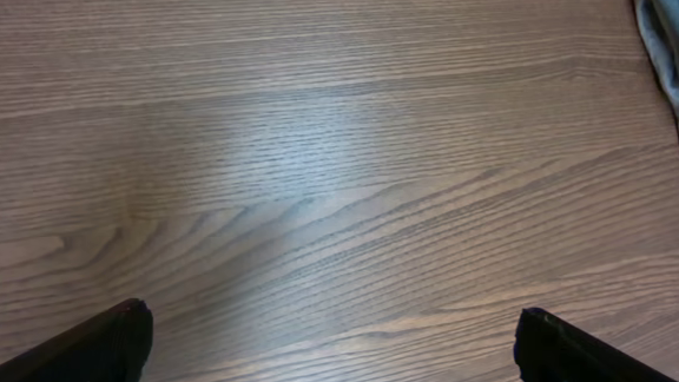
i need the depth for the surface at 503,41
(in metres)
0.37m

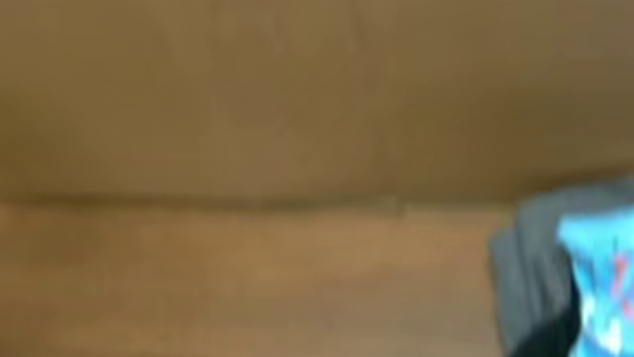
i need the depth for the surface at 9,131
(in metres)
0.69m

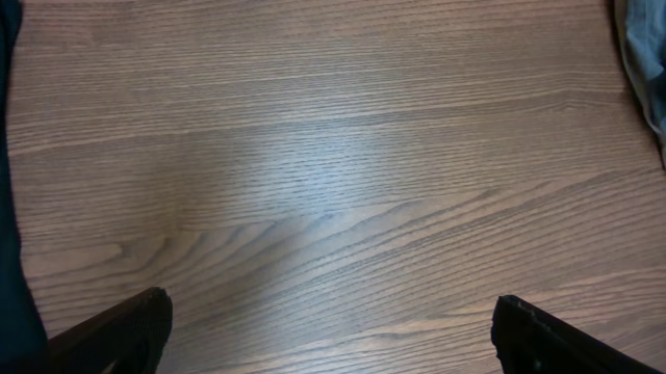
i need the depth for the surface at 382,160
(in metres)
0.34m

